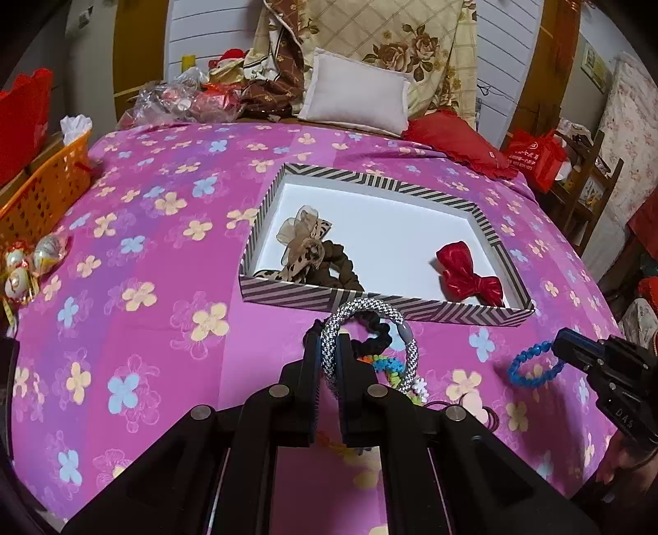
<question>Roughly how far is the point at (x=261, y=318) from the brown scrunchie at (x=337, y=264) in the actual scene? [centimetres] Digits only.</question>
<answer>9.1</answer>
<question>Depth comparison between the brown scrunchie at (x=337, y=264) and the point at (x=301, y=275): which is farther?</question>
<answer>brown scrunchie at (x=337, y=264)</answer>
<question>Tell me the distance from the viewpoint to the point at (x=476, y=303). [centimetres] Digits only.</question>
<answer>26.3</answer>
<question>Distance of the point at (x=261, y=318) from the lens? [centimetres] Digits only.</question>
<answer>21.5</answer>
